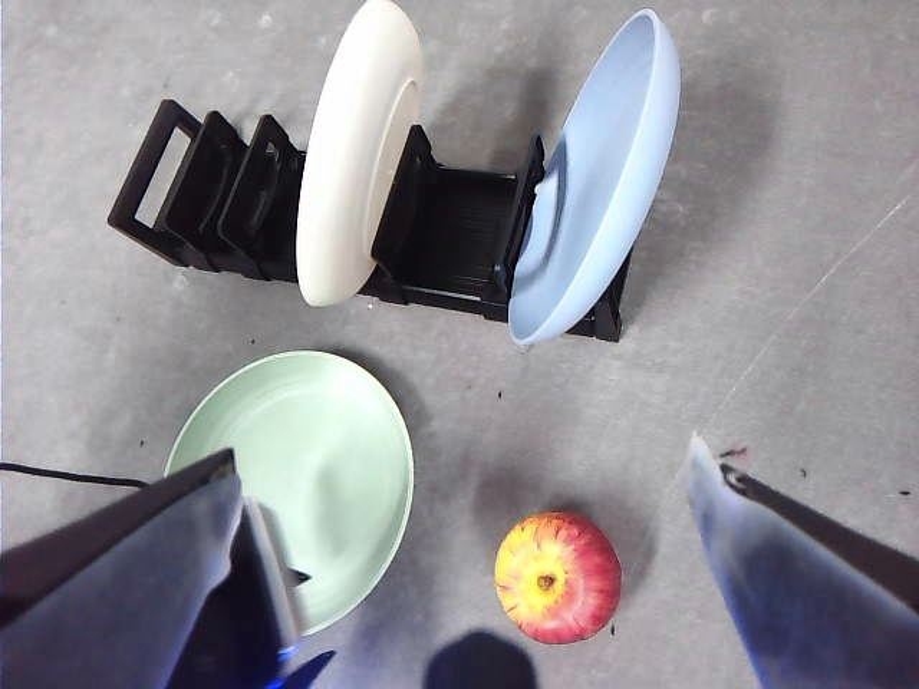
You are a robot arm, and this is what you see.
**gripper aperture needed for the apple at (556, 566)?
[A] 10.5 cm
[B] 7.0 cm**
[B]

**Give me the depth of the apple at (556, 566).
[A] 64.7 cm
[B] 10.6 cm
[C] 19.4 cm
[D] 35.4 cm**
[D]

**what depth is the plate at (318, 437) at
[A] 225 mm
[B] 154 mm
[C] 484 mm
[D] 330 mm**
[C]

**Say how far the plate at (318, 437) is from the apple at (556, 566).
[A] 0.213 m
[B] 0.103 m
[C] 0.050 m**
[A]

